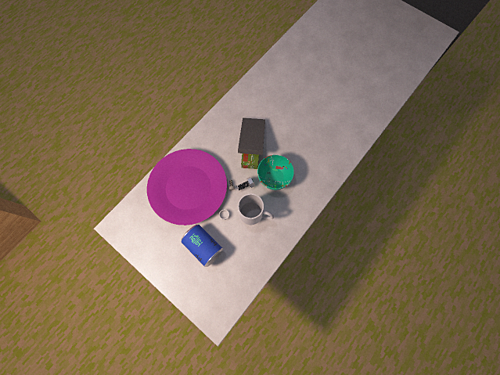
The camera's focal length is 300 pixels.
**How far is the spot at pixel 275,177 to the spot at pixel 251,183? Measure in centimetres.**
8.8 cm

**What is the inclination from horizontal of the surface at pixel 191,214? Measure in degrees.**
21 degrees

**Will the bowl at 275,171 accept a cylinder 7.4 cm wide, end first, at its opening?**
yes

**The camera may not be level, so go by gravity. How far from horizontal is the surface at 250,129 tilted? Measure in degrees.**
20 degrees

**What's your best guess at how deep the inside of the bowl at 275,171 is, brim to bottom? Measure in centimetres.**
5.2 cm

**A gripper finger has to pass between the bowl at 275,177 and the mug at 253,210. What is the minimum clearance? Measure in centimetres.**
4.9 cm

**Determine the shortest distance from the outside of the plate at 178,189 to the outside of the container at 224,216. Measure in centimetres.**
1.3 cm

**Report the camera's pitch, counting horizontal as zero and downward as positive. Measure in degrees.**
73 degrees

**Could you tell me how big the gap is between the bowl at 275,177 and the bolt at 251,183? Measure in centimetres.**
2.0 cm

